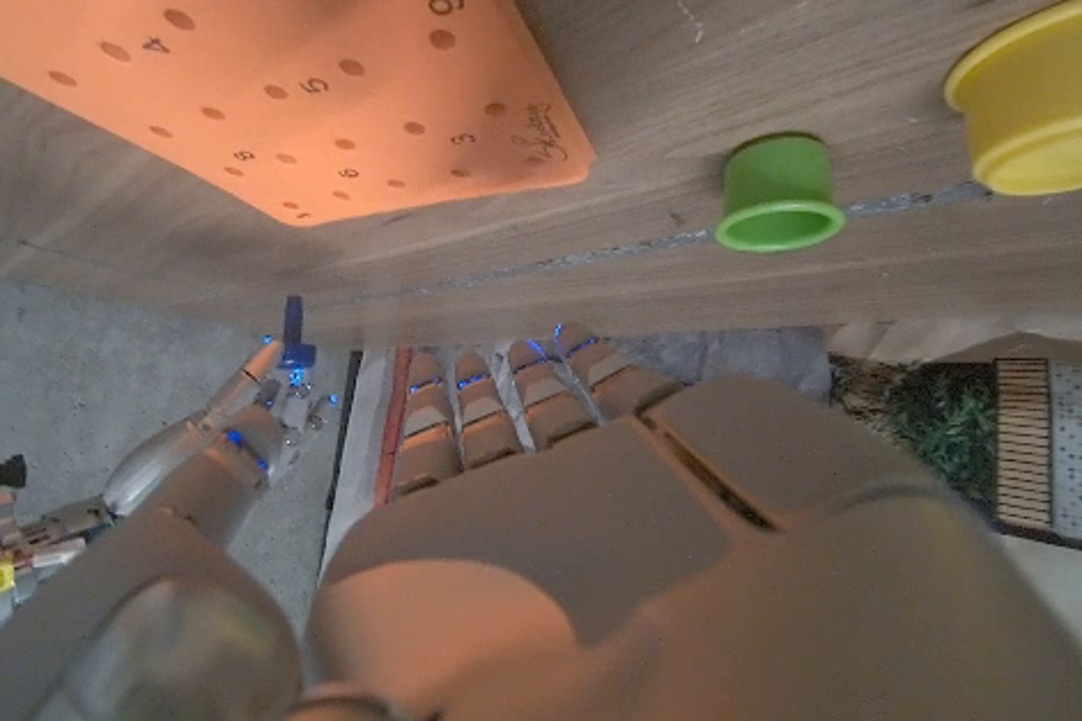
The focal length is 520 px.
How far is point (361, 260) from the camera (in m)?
0.42
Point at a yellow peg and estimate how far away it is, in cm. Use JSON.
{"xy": [1069, 86], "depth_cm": 14.4}
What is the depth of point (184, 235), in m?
0.40
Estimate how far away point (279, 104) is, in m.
0.21
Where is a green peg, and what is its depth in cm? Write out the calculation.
Position in the image: (775, 196)
Edges: (781, 134), (781, 251)
Size in pixels = 251 - 134 = 117 px
Physical size ≈ 4.9 cm
Distance = focal length * physical size / size in pixels = 520 * 4.9 / 117 = 21.8 cm
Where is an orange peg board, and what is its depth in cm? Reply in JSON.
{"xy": [219, 63], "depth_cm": 19.0}
